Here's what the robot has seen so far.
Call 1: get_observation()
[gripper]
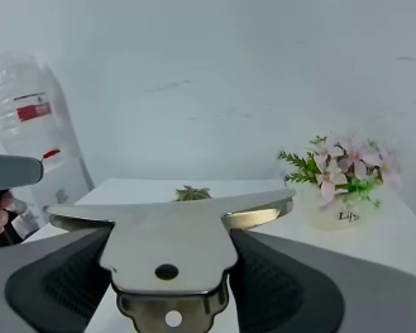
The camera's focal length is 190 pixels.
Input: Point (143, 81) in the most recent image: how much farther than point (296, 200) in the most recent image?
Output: About 0.112m
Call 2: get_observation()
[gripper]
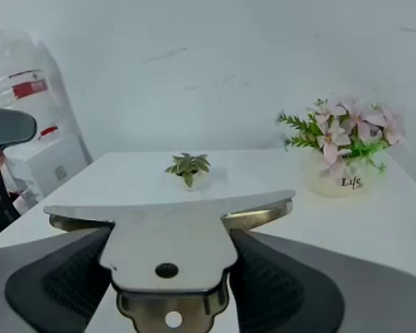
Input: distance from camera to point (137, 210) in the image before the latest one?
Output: About 0.102m
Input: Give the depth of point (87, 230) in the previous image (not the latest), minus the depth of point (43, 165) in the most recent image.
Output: -0.517m
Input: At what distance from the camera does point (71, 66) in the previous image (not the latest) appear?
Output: About 0.596m
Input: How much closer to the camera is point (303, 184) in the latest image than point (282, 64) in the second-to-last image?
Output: 0.078m
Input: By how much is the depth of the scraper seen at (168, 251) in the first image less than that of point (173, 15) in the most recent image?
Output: 0.367m
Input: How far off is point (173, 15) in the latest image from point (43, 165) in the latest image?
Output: About 0.746m
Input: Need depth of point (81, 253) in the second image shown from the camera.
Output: About 0.066m
